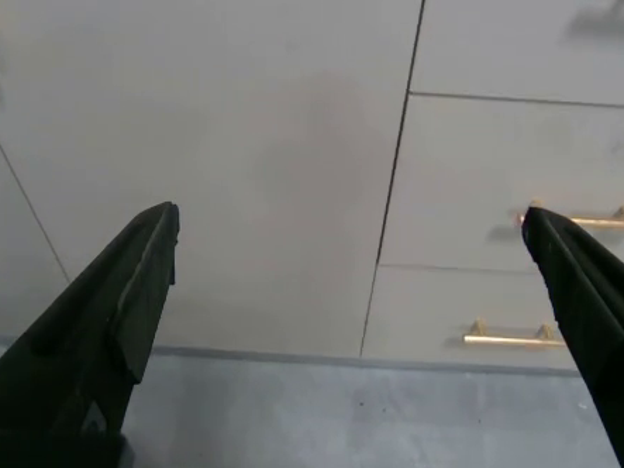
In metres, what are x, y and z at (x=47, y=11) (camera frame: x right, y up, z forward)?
(-0.209, 0.175, 0.364)

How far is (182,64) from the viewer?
0.391 meters

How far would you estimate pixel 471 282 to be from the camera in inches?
22.91

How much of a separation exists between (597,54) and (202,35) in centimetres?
32.4

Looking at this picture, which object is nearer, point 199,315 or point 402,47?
point 402,47

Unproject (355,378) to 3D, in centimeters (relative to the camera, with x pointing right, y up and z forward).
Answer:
(7.0, -23.0, 73.3)

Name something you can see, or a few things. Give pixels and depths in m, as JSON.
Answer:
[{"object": "drawers", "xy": [547, 161], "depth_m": 0.444}]

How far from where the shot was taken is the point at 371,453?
26.18 inches

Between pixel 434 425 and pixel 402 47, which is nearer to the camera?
pixel 402 47

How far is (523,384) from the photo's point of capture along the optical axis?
2.423 ft

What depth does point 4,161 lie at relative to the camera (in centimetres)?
47.3

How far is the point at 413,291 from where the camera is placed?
60.2cm

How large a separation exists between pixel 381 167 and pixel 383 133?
4.1cm

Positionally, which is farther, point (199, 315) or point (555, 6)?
point (199, 315)

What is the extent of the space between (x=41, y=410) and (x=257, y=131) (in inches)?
15.36

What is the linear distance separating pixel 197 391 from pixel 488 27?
62.8 centimetres

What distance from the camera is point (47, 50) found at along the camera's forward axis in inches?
15.28

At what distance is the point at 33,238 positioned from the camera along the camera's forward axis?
1.842 feet
